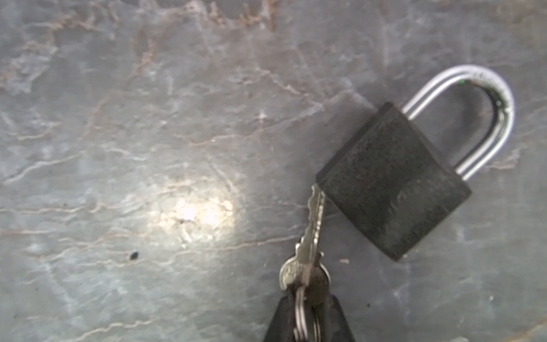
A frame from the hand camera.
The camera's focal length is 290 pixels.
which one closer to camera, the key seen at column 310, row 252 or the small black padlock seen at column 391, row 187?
Should be the small black padlock.
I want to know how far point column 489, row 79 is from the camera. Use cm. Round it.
6 centimetres from the camera.
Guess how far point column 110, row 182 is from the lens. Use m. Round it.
0.10 metres from the camera.
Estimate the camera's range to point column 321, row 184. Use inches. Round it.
3 inches, roughly.
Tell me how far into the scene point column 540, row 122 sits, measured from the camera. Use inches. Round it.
The depth is 3 inches.
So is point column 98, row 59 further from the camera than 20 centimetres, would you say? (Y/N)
N.
